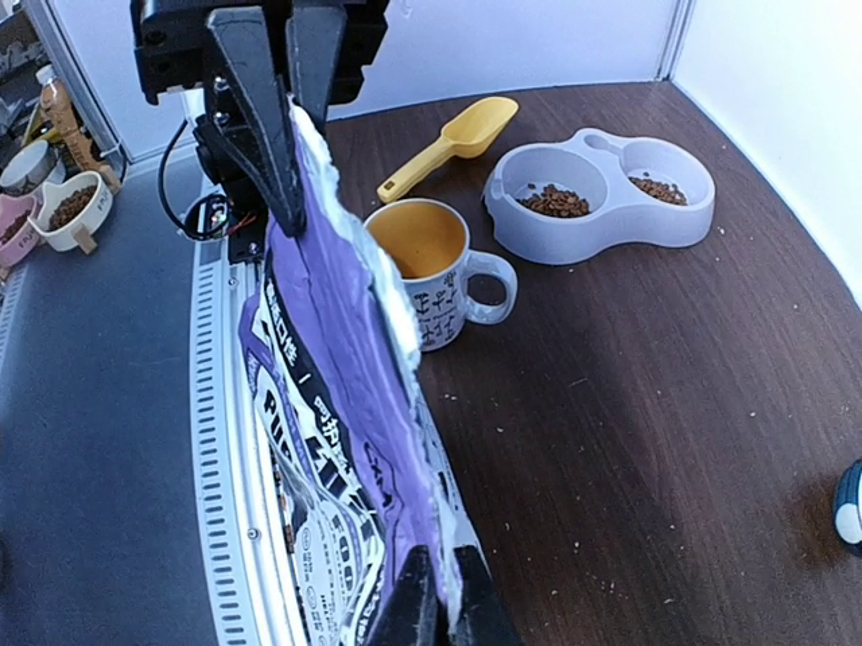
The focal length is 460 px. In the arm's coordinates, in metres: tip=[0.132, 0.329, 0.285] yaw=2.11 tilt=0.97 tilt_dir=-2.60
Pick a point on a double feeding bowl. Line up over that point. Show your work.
Double feeding bowl: at (593, 237)
Spot straight below the gripper: (445, 564)
Offset right in the picture ≈ 0.164 m
Offset up in the picture ≈ 0.319 m
Picture right, in the arm's axes = (cos(yaw), sin(yaw)) = (cos(2.11), sin(2.11)) = (-0.513, 0.858)
Picture up, in the arm's axes = (-sin(yaw), cos(yaw)) = (-0.858, -0.513)
Move = offset right × picture right + offset up × picture up = 0.164 × (-0.513, 0.858) + 0.319 × (-0.858, -0.513) = (-0.358, -0.023) m
Target = tip + move = (0.132, 0.329) + (-0.358, -0.023) = (-0.226, 0.306) m
Distance to move = √((-0.358)² + (-0.023)²) = 0.359 m
Lined up already (within 0.02 m)? 0.359 ≥ 0.02, so no
